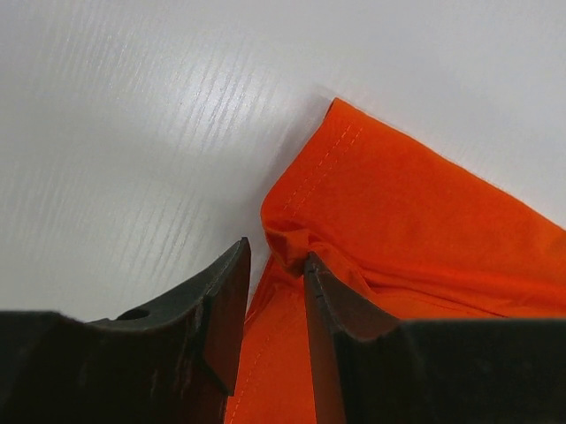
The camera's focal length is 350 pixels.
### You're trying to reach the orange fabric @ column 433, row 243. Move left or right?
Right, that's it.

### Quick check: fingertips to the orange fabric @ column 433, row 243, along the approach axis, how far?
1.9 centimeters.

